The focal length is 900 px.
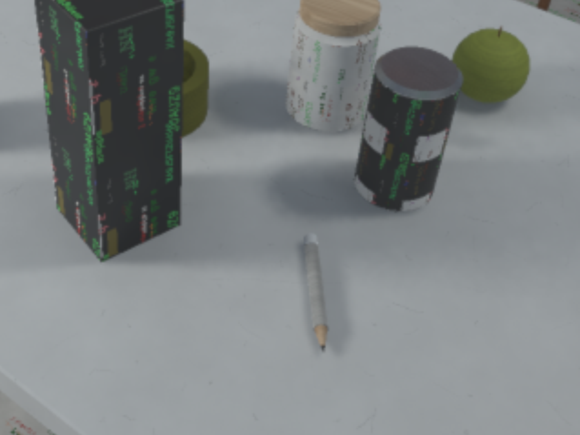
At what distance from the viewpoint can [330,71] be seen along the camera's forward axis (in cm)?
75.2

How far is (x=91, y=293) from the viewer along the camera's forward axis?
64.8 cm

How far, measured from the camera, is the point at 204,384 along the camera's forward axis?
1.979 feet

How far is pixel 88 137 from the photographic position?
1.936 feet

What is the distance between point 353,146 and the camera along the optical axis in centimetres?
79.4

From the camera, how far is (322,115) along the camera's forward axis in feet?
2.58

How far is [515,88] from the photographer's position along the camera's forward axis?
826 millimetres

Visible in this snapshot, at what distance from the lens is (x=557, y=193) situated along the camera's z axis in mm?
774
